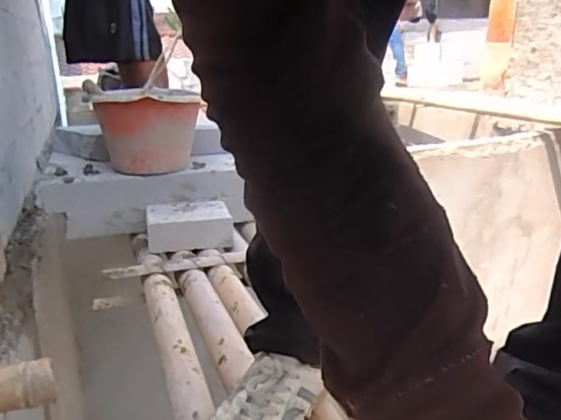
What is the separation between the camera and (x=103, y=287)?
7.500 feet

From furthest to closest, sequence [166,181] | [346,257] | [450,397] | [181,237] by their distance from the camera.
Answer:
[166,181] → [181,237] → [346,257] → [450,397]

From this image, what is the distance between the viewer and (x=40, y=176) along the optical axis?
1980 millimetres

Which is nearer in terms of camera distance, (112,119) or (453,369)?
(453,369)

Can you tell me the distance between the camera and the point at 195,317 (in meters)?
0.915

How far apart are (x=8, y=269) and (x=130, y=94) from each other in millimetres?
478

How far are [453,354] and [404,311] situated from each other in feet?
0.076

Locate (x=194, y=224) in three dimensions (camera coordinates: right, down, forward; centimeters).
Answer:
(-19.5, 3.2, 116.9)

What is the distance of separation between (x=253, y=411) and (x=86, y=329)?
1.916 m

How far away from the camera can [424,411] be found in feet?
0.616

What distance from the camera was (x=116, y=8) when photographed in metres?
1.616

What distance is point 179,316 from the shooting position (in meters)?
0.919

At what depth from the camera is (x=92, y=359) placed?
7.564ft

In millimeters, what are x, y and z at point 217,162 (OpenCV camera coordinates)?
(-165, -124, 1349)

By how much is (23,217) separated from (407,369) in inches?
60.54

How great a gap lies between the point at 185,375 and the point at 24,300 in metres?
0.545

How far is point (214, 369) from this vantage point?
786 mm

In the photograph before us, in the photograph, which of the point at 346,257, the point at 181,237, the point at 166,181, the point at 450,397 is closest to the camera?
the point at 450,397

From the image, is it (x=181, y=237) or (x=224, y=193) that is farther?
(x=224, y=193)

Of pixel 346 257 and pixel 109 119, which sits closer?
pixel 346 257

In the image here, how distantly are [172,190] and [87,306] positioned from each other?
1.208 meters

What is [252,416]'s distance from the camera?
579mm

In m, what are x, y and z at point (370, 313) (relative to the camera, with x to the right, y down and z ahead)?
(0.036, 0.042, 0.208)
